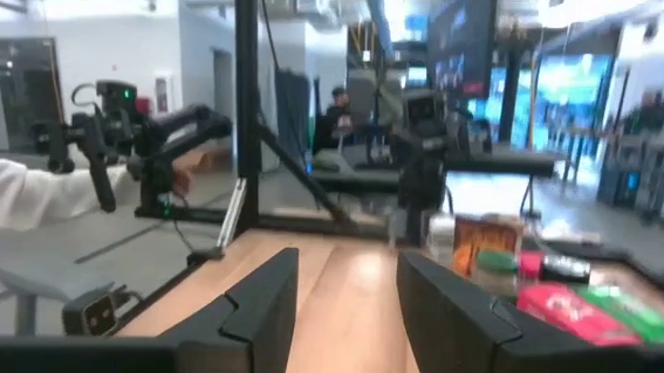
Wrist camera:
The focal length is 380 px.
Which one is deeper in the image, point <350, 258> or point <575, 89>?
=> Point <575, 89>.
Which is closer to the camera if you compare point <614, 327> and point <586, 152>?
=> Point <614, 327> is in front.
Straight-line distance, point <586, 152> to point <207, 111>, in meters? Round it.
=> About 4.9 metres.
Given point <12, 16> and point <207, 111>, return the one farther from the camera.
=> Point <12, 16> is farther.
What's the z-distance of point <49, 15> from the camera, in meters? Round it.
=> It's 4.6 metres away.
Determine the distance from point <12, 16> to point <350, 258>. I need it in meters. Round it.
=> ~5.8 metres
